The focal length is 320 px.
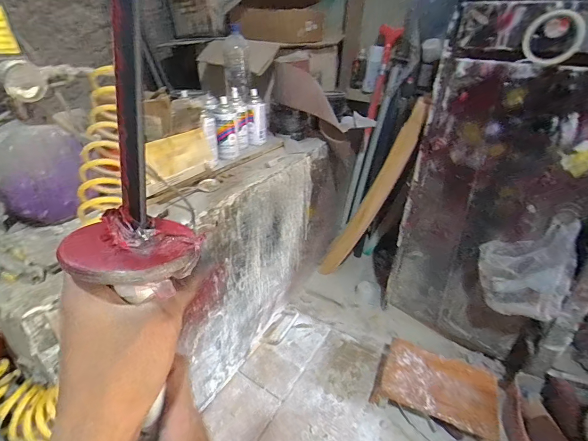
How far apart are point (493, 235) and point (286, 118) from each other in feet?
2.320

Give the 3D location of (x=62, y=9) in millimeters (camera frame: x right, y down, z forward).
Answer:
(-740, -674, 1026)

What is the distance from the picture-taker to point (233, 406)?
875 mm

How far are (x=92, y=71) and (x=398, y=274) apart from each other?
100.8 cm

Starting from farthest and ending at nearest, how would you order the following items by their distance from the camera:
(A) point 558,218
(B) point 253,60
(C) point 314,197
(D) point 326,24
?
1. (D) point 326,24
2. (C) point 314,197
3. (B) point 253,60
4. (A) point 558,218

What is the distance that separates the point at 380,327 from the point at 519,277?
0.471m

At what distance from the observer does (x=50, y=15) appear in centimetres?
100.6

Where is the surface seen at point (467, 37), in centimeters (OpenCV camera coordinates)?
(39.2, -41.3, 72.5)

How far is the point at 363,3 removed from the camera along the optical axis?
1297 millimetres

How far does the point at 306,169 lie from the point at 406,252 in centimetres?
42.9

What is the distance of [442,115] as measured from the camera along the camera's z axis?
0.840 meters

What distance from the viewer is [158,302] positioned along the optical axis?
19.1 centimetres

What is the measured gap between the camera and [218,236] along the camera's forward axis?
0.709 meters

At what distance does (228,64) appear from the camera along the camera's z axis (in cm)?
100.9

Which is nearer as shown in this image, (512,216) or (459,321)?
(512,216)

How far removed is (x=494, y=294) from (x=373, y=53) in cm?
102.7

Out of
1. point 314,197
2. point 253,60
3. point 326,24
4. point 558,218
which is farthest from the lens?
point 326,24

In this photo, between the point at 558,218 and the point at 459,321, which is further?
the point at 459,321

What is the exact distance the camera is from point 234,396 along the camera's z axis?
899mm

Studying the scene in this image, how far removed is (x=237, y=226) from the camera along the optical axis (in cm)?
76.3

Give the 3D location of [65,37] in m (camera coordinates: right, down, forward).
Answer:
(-0.750, -0.598, 1.052)

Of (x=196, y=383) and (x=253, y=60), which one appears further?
(x=253, y=60)

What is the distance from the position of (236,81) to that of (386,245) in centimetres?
92.0
